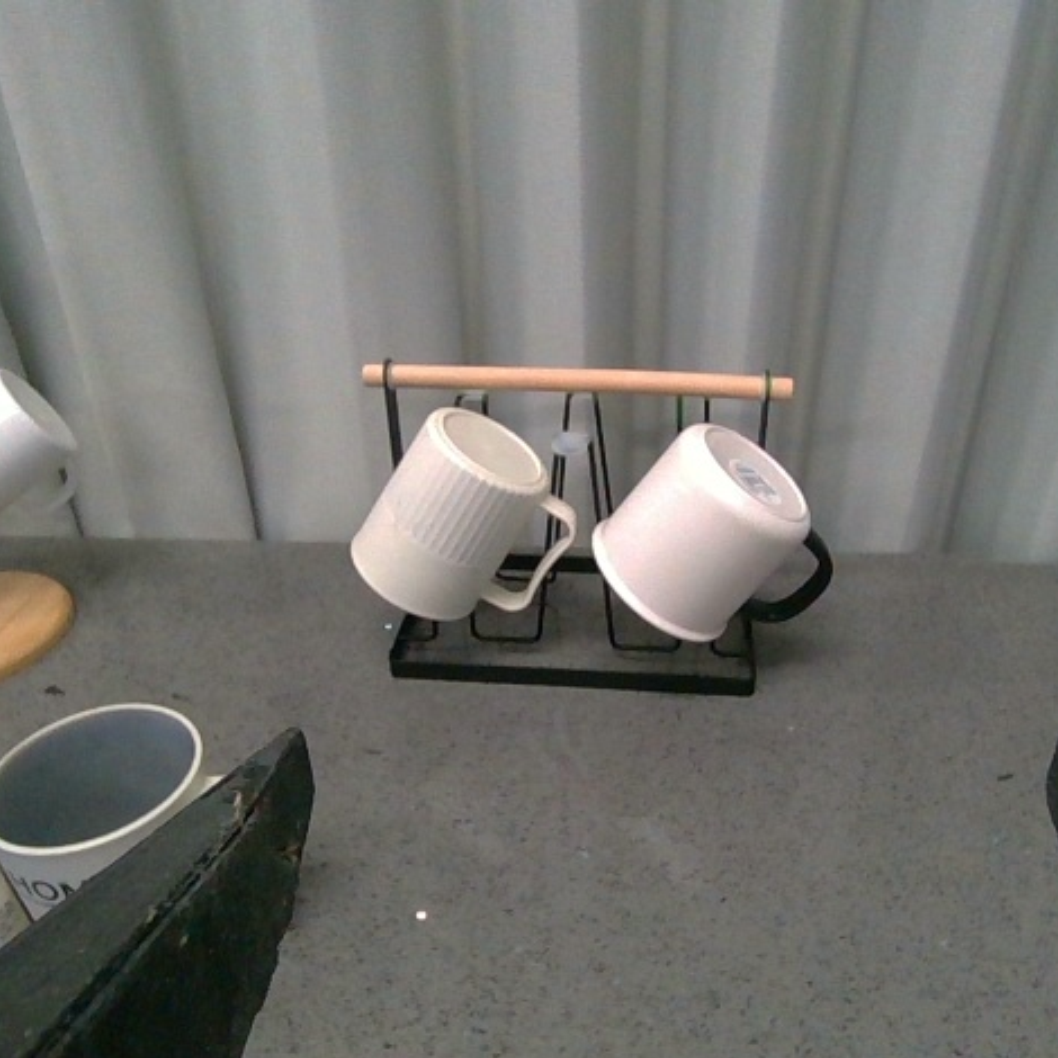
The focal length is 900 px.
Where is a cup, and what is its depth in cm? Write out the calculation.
Location: (464, 494)
Endpoints: (411, 613), (523, 444)
Apparent size = sqrt((523 - 411)^2 + (613 - 444)^2) = 203 px
Physical size ≈ 11.4 cm
Depth = focal length * physical size / apparent size = 900 * 11.4 / 203 = 50.5 cm
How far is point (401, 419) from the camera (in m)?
0.56
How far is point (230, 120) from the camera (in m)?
0.56
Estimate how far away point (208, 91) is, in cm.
55.8
